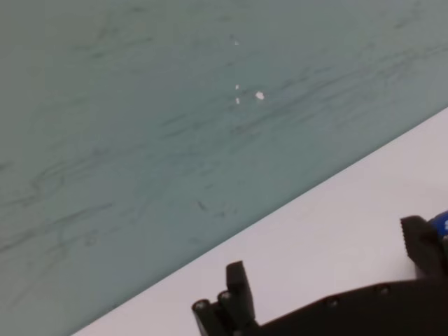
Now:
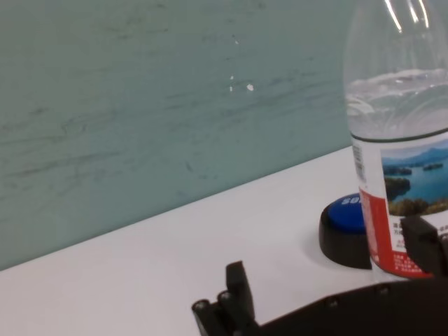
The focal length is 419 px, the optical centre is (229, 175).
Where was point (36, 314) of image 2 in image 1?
out of view
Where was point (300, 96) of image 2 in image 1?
[318, 98]
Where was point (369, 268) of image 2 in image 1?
out of view
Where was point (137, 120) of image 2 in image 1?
[129, 158]
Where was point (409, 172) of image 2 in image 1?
out of view
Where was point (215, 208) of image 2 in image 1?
[245, 252]
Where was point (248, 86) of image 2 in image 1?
[258, 94]
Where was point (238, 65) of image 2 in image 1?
[241, 71]
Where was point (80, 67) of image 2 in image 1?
[45, 102]
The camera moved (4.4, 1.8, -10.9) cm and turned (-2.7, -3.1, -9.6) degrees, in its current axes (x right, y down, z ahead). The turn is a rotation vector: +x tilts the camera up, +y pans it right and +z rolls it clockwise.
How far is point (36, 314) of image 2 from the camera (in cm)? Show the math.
Match in image 1: out of view, so can't triangulate
Estimated depth: about 38.8 cm
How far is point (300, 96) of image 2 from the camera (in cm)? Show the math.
Match in image 1: (318, 98)
Lens distortion: small
Corrected for the turn = (318, 98) rotated by (2.7, 3.1, 9.6) degrees = (356, 95)
Shift in x = 356 - 300 = 56 px
Pixels from centre = 356 - 229 = 127 px
Depth = (focal length * move right - pixels from centre * move ahead) / shift = (419 * 4.4 - 127 * (-10.9)) / 56 = (1843.6 - (-1384.3)) / 56 = 3227.9 / 56 = 57.6 cm
